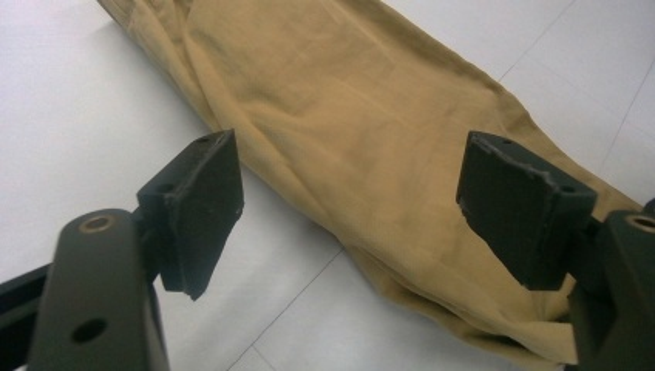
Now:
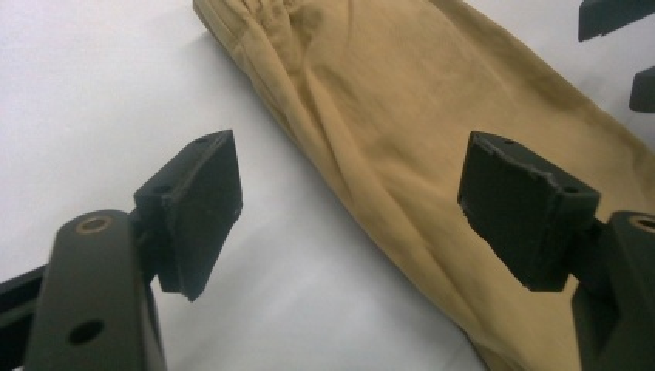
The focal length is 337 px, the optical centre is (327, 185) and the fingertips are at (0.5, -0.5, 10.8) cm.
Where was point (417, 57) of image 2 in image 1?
[286, 20]
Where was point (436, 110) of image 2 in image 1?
[304, 62]
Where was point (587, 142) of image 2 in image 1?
[457, 89]
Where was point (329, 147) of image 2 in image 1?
[203, 94]
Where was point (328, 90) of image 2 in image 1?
[203, 50]
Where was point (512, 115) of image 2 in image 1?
[388, 69]
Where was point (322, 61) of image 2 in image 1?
[196, 26]
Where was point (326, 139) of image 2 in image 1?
[200, 88]
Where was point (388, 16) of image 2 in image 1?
out of view
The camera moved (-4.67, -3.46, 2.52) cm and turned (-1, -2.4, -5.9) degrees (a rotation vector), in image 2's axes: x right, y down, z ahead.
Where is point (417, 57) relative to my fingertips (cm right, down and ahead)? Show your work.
Same point in image 1: (286, 20)
Lens distortion: small
Corrected for the turn = (286, 20) rotated by (1, 2.4, 5.9) degrees = (317, 11)
Disparity in x = 317 - 417 = -100 px
Pixels from centre = 317 - 327 = -10 px
Depth = (focal length × move right - pixels from centre × move ahead) / disparity = (337 × (-4.67) - (-10) × 2.52) / (-100) = (-1573.79 - (-25.2)) / (-100) = -1548.59 / (-100) = 15.5 cm
Right of the camera = (x - centre x) × depth / focal length = (417 - 327) × 15.5 / 337 = 4.1 cm
Down from the camera = (y - centre y) × depth / focal length = (57 - 185) × 15.5 / 337 = -5.9 cm
From the fingertips = (right, down, depth) - fingertips = (4.1, -5.9, 15.5) - (0.5, -0.5, 10.8) = (3.6, -5.4, 4.7) cm
Between the fingers? no
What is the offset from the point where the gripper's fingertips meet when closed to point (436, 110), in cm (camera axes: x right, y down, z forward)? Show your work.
Same point in image 1: (304, 62)
Lens distortion: small
Corrected for the turn = (304, 62) rotated by (1, 2.4, 5.9) degrees = (331, 54)
Disparity in x = 331 - 436 = -105 px
Pixels from centre = 331 - 327 = 4 px
Depth = (focal length × move right - pixels from centre × move ahead) / disparity = (337 × (-4.67) - 4 × 2.52) / (-105) = (-1573.79 - 10.08) / (-105) = -1583.87 / (-105) = 15.1 cm
Right of the camera = (x - centre x) × depth / focal length = (436 - 327) × 15.1 / 337 = 4.9 cm
Down from the camera = (y - centre y) × depth / focal length = (110 - 185) × 15.1 / 337 = -3.4 cm
From the fingertips = (right, down, depth) - fingertips = (4.9, -3.4, 15.1) - (0.5, -0.5, 10.8) = (4.4, -2.9, 4.3) cm
Between the fingers? no
